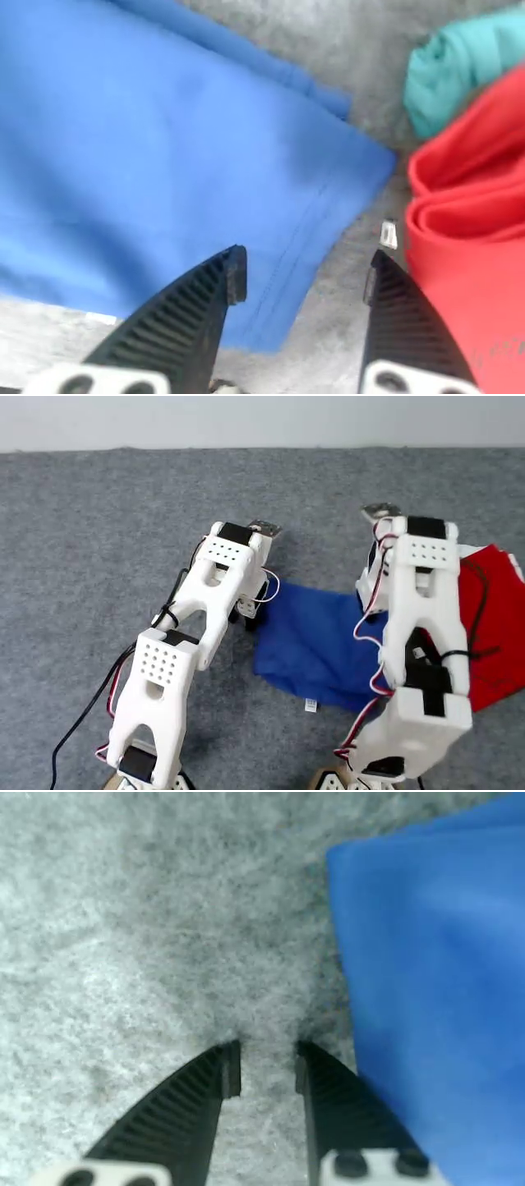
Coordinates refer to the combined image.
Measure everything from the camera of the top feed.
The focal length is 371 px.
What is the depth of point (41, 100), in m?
0.16
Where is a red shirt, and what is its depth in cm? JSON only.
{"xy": [467, 247], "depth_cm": 8.9}
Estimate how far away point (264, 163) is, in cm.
17.4
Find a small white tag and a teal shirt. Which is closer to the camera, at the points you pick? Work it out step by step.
Small white tag: pixel (390, 235), depth ≈ 18.9 cm
Teal shirt: pixel (459, 67), depth ≈ 12.6 cm
Compare the depths: 12.6 < 18.9
Closer: teal shirt
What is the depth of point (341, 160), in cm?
17.1
